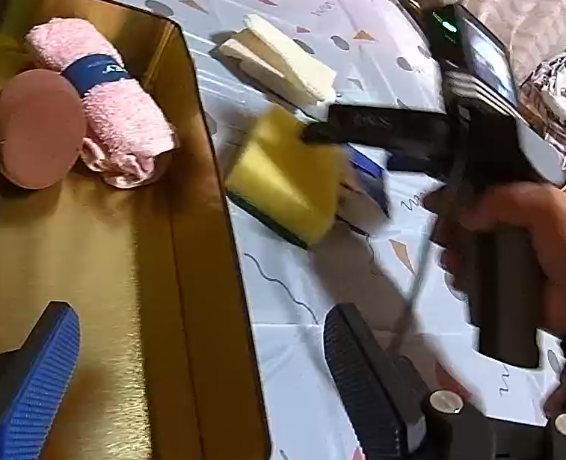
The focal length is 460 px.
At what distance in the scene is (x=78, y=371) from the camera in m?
0.168

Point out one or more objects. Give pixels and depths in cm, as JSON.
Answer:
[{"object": "pink rolled towel", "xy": [103, 105], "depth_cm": 21.4}, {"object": "gold tray", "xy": [129, 426], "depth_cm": 16.7}, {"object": "yellow sponge", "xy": [286, 179], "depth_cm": 28.1}, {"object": "brown puff", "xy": [36, 138], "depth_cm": 17.9}, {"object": "white sponge", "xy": [279, 60], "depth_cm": 37.8}]

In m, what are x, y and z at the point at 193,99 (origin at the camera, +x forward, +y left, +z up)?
(0.238, 0.047, 0.070)

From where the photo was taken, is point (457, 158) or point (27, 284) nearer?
point (27, 284)

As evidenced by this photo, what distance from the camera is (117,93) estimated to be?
220 millimetres

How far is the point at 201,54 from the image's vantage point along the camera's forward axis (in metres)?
0.381

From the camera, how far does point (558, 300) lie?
214 mm

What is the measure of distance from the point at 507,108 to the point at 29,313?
0.899ft

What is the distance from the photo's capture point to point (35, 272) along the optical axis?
0.181m

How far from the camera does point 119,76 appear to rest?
0.749ft

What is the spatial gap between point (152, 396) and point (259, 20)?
1.143 ft

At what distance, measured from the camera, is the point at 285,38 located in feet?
1.381

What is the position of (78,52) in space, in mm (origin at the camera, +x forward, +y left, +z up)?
(227, 113, 100)

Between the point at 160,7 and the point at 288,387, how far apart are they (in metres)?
0.364

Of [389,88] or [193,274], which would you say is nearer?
[193,274]

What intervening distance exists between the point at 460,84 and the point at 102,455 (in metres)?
0.249

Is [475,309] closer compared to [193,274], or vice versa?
[193,274]

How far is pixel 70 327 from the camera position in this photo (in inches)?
4.12
